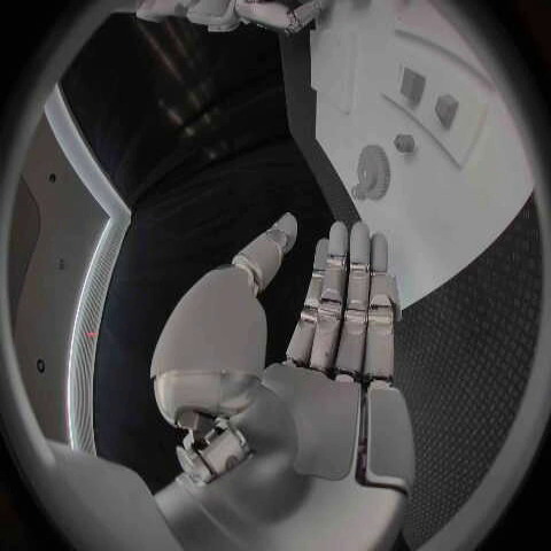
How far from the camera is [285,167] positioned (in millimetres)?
1029

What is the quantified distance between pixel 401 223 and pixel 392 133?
0.08 metres

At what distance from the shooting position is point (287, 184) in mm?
965

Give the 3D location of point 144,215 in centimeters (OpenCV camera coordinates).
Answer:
(-128.0, -45.9, 112.8)

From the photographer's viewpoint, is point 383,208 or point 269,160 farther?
point 269,160

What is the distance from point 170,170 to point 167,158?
0.10 metres

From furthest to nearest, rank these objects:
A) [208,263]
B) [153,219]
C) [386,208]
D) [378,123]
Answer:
[153,219], [208,263], [386,208], [378,123]

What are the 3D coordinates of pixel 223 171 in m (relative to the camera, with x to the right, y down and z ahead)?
(-0.441, -0.670, 1.116)

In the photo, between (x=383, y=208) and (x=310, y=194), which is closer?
(x=383, y=208)

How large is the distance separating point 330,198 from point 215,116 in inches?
46.11

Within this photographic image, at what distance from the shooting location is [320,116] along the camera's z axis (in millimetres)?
275

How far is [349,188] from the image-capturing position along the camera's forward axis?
0.25m

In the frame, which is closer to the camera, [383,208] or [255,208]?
[383,208]

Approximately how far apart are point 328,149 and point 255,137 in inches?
43.07

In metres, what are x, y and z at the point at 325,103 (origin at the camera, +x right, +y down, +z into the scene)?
(0.096, -0.277, 0.234)

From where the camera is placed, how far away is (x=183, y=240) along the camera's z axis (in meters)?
0.92

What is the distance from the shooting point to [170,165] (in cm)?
108.8

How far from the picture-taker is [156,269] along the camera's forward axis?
879 mm

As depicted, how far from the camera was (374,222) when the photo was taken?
7.97 inches

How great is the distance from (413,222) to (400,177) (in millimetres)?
43

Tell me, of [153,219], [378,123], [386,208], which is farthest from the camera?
[153,219]

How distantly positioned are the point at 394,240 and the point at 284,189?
2.914 ft

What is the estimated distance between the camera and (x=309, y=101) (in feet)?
1.00
